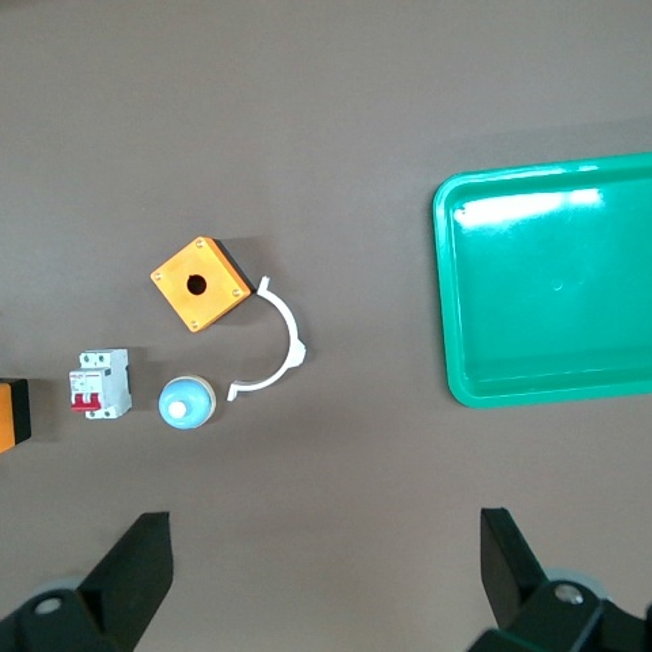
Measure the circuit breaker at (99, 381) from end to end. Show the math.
Real span ≈ 7.7 cm
Endpoints: (98, 349), (101, 417)
Span in pixels = √((101 − 98)² + (417 − 349)²) = 68 px
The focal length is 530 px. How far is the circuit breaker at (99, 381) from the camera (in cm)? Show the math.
Distance = focal length × real span / span in pixels = 530 × 7.7 / 68 = 60.0 cm
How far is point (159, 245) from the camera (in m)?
0.617
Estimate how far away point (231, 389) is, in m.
0.617
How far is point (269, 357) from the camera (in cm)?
62.9
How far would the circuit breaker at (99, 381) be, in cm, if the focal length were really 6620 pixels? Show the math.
Distance = focal length × real span / span in pixels = 6620 × 7.7 / 68 = 749.6 cm
